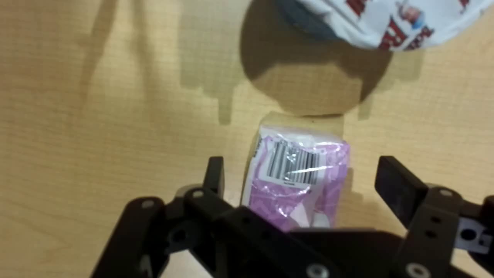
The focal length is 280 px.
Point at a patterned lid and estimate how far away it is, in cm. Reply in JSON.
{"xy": [405, 26], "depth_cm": 10.1}
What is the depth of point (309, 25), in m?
0.137
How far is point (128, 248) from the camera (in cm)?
8.5
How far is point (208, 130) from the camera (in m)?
0.194
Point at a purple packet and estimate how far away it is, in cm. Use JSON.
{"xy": [296, 185], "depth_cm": 18.2}
